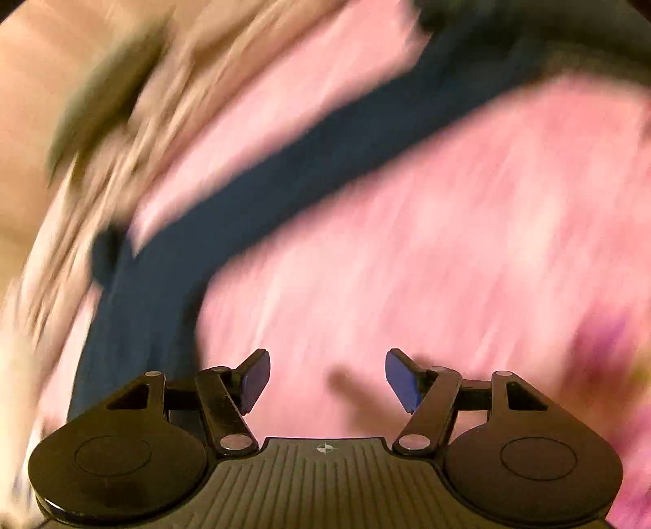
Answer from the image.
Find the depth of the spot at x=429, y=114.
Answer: About 0.219 metres from the camera.
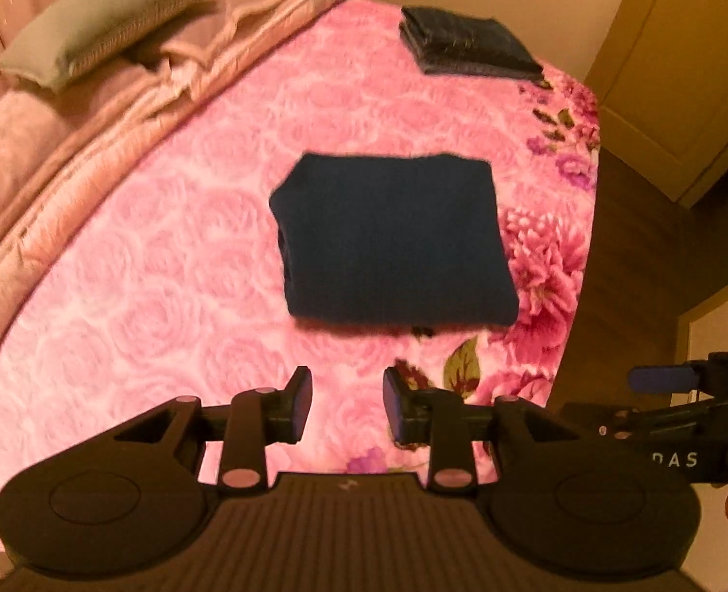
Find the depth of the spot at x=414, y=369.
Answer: About 0.410 metres from the camera.
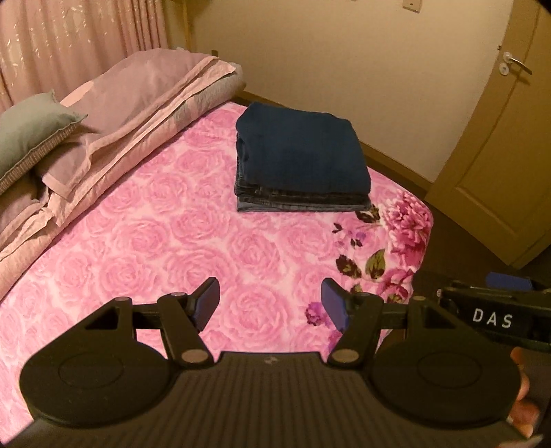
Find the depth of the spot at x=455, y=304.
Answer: About 0.111 metres from the camera.
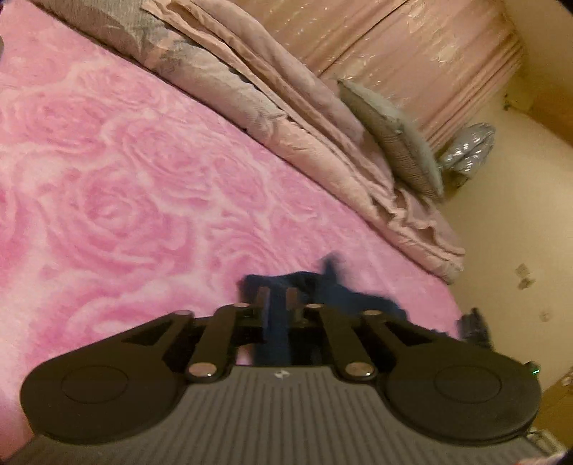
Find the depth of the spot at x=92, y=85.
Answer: About 0.233 metres from the camera.
